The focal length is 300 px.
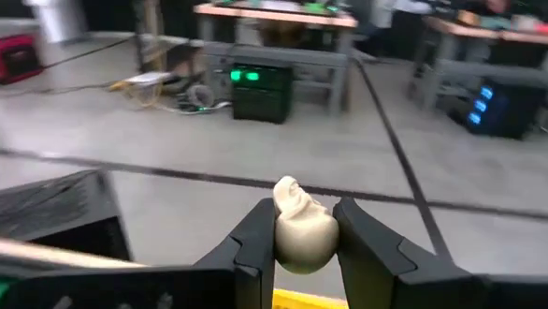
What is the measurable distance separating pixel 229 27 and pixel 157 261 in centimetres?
234.1

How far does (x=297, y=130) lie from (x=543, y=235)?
1.962 metres

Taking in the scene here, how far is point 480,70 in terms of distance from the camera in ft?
10.539

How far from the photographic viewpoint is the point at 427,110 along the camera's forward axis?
3.601 metres

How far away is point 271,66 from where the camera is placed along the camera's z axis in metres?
2.854

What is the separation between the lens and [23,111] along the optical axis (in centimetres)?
265.9

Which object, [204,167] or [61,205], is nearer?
[61,205]

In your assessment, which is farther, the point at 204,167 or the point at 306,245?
the point at 204,167

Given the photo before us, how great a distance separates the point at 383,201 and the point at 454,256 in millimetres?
524

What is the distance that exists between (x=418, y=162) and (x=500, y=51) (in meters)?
1.730

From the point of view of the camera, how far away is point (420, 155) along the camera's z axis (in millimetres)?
2688

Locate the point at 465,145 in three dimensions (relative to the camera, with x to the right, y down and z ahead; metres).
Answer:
(1.902, -0.088, 2.957)

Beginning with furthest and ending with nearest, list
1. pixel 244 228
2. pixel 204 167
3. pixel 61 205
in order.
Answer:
pixel 204 167 → pixel 61 205 → pixel 244 228

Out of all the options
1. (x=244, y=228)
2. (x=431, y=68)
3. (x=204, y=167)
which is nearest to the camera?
(x=244, y=228)

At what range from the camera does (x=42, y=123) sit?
8.251ft

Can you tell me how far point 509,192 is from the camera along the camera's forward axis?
2281 millimetres

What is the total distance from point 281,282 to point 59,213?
0.960 metres

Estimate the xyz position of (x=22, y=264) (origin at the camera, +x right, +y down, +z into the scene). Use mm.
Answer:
(-241, 105, 292)

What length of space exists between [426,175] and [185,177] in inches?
72.79

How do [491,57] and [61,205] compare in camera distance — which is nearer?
[61,205]

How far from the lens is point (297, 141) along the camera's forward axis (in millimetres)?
2687

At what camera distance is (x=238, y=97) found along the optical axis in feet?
9.822

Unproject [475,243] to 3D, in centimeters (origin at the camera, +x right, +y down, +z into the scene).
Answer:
(119.5, 53.0, 174.9)
